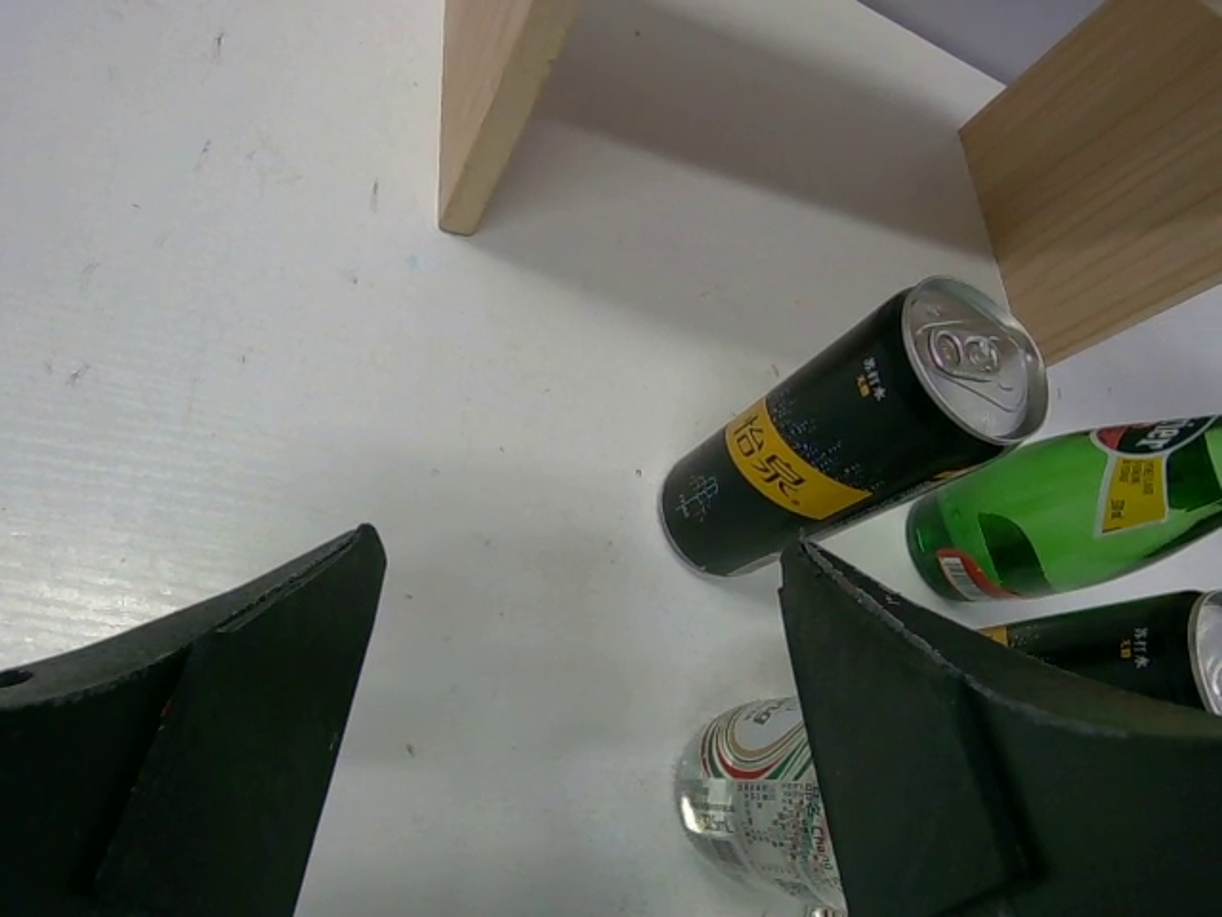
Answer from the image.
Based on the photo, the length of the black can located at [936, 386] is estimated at 15.1 cm.
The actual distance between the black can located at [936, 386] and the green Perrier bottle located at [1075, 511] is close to 15.3 cm.
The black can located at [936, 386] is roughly 5.1 cm across.
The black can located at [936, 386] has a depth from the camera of 20.0 cm.
